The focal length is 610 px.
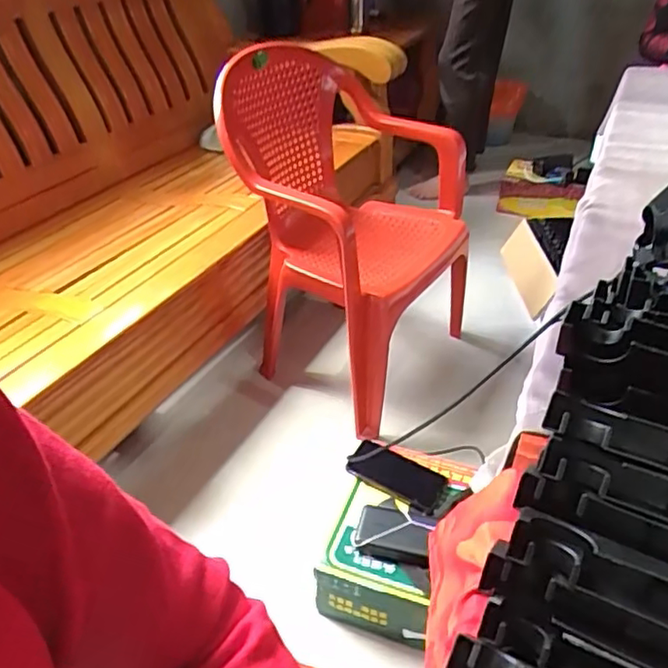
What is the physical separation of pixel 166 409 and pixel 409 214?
0.769m

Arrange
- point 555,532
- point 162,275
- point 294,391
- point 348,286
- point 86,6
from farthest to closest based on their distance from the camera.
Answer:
point 86,6 > point 294,391 > point 162,275 > point 348,286 > point 555,532

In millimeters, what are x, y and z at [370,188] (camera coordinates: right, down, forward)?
(133, -536, 2241)

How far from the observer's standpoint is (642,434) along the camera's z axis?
365mm

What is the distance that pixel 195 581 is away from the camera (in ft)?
1.046

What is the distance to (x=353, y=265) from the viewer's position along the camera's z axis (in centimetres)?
113.9

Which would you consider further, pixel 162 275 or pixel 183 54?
pixel 183 54

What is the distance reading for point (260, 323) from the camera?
1.606m

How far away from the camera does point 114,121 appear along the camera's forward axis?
1795 millimetres

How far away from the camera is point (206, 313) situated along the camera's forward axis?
1.382 meters

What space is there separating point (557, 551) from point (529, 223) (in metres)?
1.444

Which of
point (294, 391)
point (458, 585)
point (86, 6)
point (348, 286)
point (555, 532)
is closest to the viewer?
point (555, 532)

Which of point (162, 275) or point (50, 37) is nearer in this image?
point (162, 275)

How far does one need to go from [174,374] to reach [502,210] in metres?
1.447

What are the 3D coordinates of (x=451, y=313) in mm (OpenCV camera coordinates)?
(306, -54, 1594)

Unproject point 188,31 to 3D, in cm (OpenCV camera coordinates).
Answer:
(-49.6, -103.3, 208.4)

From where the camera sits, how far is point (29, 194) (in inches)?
60.03

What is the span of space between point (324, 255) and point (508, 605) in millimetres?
1067

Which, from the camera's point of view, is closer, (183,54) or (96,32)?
(96,32)

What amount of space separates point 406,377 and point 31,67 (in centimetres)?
123.7

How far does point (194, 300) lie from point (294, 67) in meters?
0.574

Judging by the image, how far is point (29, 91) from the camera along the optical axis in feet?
5.044

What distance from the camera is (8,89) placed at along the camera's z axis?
1.476 m
